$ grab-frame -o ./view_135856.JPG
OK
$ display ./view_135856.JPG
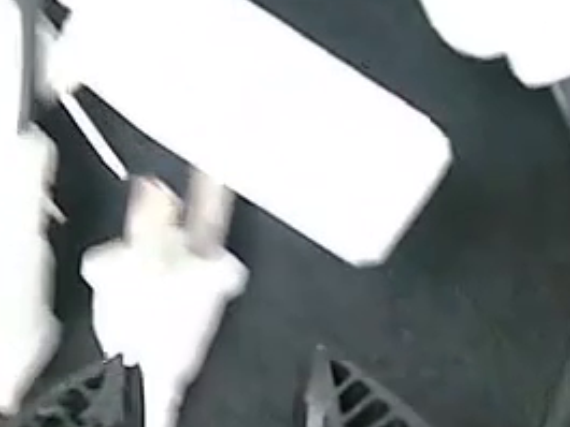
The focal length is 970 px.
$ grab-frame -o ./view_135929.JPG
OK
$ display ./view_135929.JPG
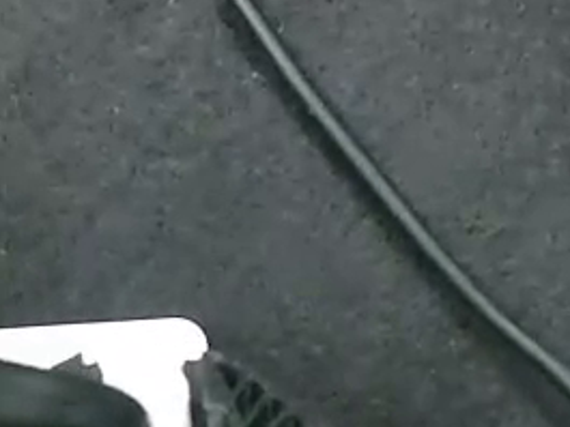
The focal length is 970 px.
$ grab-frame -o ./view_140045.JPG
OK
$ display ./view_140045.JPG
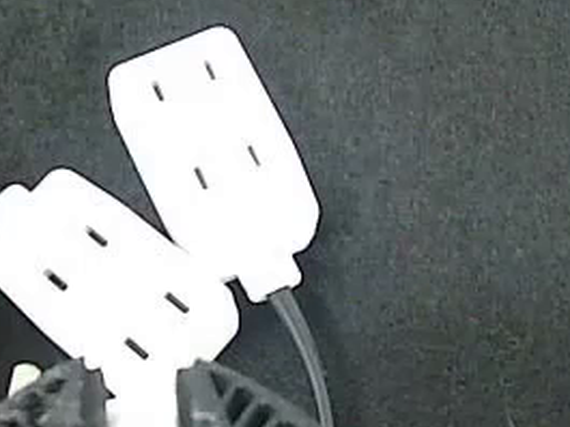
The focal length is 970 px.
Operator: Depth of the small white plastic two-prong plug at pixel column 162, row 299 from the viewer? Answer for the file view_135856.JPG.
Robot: 14.6cm.
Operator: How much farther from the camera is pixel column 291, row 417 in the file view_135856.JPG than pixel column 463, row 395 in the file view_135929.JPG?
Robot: 2.3cm.
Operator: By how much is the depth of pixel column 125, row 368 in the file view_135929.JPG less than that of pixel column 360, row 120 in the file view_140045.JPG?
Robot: 9.4cm.
